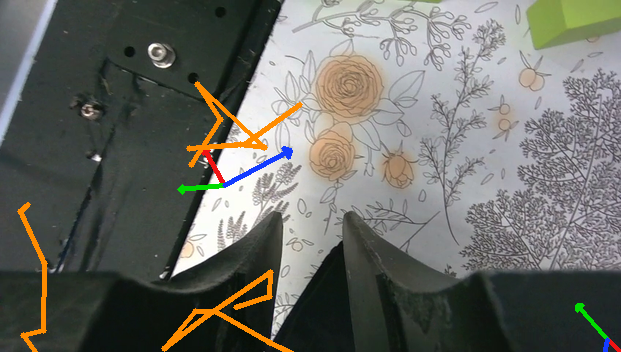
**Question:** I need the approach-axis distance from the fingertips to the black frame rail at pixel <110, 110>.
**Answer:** Around 6.8 cm forward.

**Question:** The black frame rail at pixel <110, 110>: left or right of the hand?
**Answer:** Going by the photo, left.

